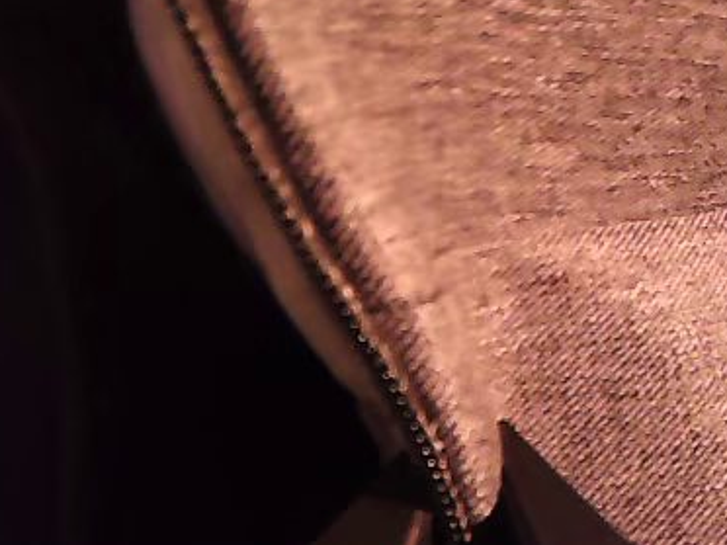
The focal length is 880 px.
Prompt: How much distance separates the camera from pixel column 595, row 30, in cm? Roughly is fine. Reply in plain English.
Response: In camera coordinates, pixel column 595, row 30 has a depth of 14 centimeters.

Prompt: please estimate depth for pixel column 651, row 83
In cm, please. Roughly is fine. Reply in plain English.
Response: The depth of pixel column 651, row 83 is 14 centimeters.

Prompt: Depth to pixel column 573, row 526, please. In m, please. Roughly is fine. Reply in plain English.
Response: Pixel column 573, row 526 lies at roughly 0.10 meters from the camera.

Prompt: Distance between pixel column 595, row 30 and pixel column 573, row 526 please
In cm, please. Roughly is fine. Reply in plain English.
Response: Measured point to point, pixel column 595, row 30 and pixel column 573, row 526 are 8 centimeters apart.

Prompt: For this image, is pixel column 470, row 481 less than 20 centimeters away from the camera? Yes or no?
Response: yes

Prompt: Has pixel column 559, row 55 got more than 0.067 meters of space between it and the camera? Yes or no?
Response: yes

